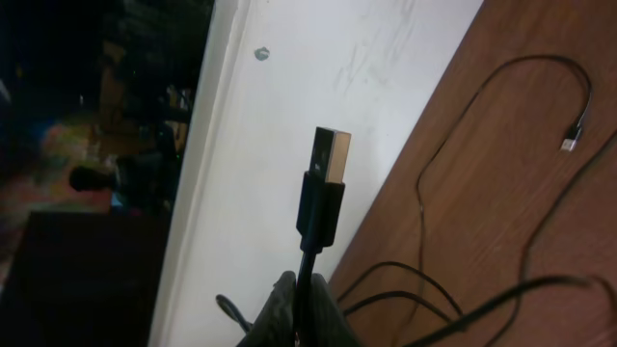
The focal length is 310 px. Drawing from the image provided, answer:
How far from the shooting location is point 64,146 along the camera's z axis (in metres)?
2.649

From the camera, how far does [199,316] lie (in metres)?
0.670

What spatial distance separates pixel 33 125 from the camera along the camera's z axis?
8.279 feet

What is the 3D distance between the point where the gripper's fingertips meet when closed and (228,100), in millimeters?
378

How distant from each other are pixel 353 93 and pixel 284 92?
0.390ft

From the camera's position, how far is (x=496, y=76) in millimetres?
477

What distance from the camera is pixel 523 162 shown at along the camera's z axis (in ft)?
1.426

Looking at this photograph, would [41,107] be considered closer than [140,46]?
No

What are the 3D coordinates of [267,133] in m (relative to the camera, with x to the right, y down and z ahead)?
(-0.059, -0.061, 0.484)

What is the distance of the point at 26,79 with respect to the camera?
232.4 centimetres

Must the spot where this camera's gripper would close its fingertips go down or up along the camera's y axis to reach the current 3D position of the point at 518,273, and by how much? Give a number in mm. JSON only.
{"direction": "down", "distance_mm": 104}

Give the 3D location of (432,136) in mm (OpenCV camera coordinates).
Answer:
(229, -67, 566)

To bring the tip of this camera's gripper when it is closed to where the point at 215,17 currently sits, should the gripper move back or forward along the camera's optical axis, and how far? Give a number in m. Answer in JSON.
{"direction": "forward", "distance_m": 0.299}

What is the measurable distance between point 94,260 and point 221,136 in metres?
1.039

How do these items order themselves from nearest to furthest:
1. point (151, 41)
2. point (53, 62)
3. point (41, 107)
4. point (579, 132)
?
point (579, 132), point (151, 41), point (53, 62), point (41, 107)

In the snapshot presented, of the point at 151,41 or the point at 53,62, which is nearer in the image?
the point at 151,41

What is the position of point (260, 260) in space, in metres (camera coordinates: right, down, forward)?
(-0.093, 0.181, 0.647)

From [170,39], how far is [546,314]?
2.272 m

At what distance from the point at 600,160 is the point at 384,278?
1.315 ft

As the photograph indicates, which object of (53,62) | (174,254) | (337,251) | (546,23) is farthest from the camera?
(53,62)

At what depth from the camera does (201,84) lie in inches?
17.13

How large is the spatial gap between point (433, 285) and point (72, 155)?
10.331 ft

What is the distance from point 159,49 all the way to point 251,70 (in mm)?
1985

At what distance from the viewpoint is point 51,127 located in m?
2.549

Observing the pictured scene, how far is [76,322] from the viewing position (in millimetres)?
975

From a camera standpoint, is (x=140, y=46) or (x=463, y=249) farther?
(x=140, y=46)

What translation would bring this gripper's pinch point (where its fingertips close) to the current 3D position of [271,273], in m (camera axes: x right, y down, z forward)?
(-0.075, 0.184, 0.590)
